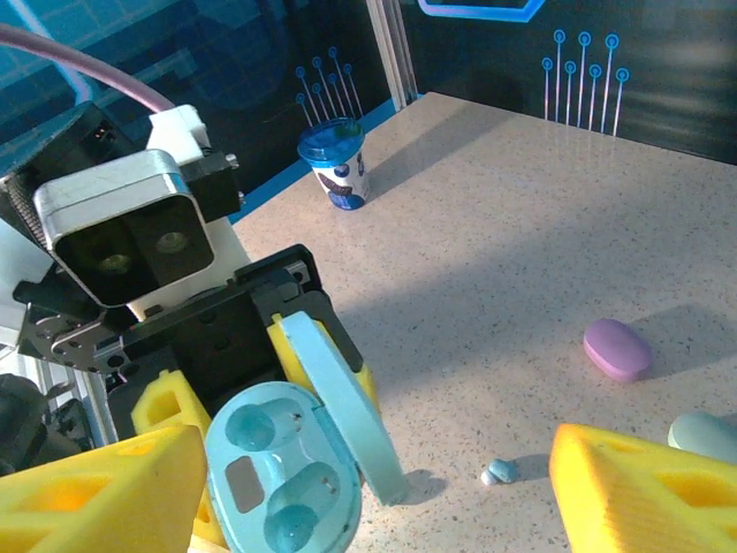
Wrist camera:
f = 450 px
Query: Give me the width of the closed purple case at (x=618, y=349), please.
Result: 5.7 centimetres.
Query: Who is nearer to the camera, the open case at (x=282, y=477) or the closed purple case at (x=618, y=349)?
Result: The open case.
